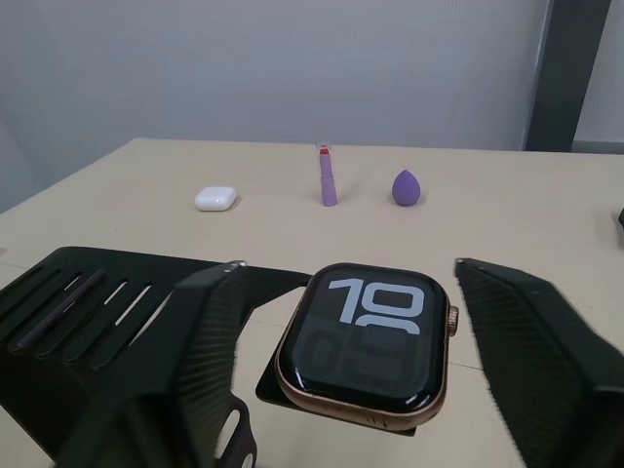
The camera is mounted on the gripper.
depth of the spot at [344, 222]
around 18.1 inches
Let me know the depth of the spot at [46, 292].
around 5.0 inches
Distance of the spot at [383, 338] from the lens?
around 3.6 inches
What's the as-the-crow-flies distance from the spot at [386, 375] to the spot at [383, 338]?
around 0.4 inches
